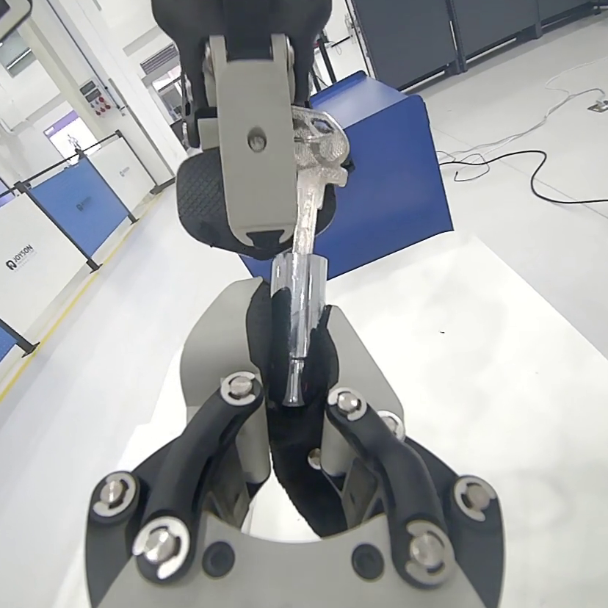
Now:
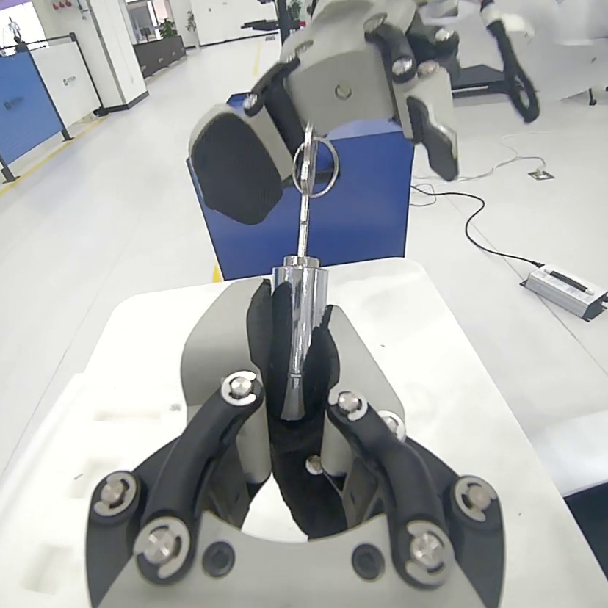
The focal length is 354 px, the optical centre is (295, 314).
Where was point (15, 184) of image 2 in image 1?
[99, 271]
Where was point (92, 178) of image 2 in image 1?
[159, 248]
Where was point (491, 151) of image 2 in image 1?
[539, 100]
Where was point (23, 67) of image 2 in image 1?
[85, 171]
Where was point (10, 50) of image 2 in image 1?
[72, 160]
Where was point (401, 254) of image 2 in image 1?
[449, 228]
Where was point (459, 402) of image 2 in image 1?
[550, 376]
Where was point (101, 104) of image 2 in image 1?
[155, 183]
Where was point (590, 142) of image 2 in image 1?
out of view
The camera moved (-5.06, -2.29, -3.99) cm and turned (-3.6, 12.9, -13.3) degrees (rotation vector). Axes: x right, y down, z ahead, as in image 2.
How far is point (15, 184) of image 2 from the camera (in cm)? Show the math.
In image 1: (99, 271)
Lens distortion: too large to triangulate
Depth by eye ~ 352.5 cm
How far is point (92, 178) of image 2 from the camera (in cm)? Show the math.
In image 1: (159, 248)
Lens distortion: too large to triangulate
Depth by eye ~ 327.8 cm
